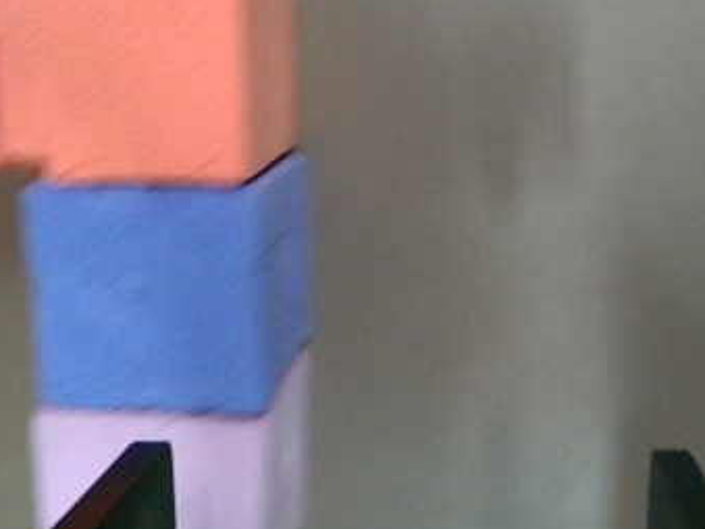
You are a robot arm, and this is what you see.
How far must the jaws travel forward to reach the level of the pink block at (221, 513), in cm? Close to 3.6 cm.
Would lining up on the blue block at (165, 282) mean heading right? No.
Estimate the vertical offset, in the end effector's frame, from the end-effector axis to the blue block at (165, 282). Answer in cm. Go 3.6 cm up.
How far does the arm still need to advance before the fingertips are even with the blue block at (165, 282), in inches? 1.4 in.
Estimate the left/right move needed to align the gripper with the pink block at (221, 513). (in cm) I'd say 5.1 cm to the left.
